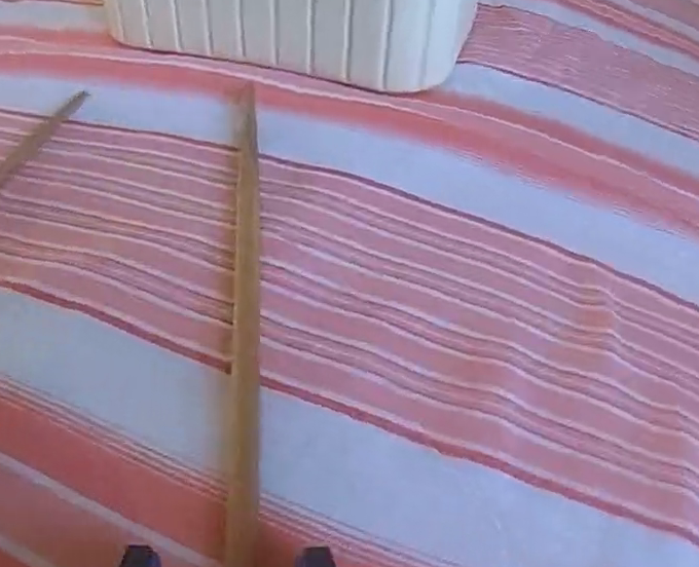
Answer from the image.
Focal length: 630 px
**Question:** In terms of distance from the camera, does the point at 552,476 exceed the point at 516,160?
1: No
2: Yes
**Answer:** 1

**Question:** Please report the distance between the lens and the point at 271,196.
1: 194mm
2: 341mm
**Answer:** 1

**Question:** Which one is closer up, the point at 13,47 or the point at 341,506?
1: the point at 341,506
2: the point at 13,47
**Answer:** 1

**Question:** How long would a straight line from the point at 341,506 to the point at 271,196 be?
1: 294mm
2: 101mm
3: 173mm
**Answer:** 2

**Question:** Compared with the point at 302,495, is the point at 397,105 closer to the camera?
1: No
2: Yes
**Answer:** 1

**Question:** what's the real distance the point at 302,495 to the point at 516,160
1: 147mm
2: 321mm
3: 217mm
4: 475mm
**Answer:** 1

